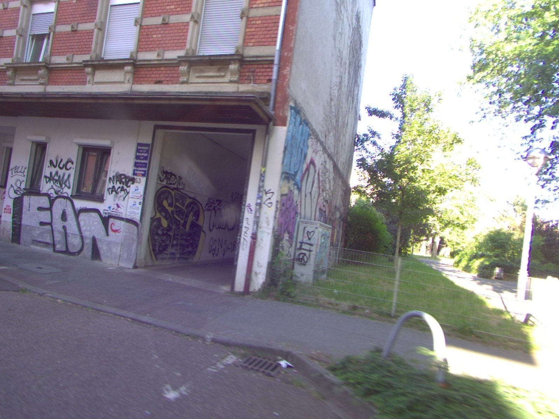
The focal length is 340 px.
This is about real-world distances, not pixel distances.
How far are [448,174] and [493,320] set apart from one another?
881 cm

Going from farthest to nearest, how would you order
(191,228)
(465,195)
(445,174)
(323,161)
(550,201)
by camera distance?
(465,195) > (550,201) > (445,174) > (323,161) > (191,228)

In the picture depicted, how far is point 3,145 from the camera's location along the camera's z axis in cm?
1120

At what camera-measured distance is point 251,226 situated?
7148 millimetres

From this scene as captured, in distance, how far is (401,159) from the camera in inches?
578

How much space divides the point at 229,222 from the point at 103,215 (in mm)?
4829

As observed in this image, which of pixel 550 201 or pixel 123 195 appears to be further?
pixel 550 201

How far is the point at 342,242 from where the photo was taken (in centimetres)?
1738

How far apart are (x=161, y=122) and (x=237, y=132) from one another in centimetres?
198

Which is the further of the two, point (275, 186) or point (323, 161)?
point (323, 161)

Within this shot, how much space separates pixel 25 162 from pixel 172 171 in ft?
13.8

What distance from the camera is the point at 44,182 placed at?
9045mm

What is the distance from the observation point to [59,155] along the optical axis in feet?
29.5

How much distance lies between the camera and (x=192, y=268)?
356 inches

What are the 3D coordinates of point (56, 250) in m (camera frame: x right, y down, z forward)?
(-5.73, 1.01, 8.69)

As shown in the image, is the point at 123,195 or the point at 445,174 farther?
the point at 445,174

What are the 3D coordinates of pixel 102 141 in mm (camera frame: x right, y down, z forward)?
(-4354, -1609, 8399)

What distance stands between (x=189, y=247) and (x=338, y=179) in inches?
267

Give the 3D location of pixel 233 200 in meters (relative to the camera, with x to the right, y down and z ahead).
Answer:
(-1.67, -0.30, 12.56)

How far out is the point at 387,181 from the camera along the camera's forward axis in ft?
56.3

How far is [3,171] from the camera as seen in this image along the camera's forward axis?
11.3m

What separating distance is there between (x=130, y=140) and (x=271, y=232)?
166 inches

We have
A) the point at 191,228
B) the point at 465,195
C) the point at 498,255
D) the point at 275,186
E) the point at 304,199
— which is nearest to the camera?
the point at 275,186
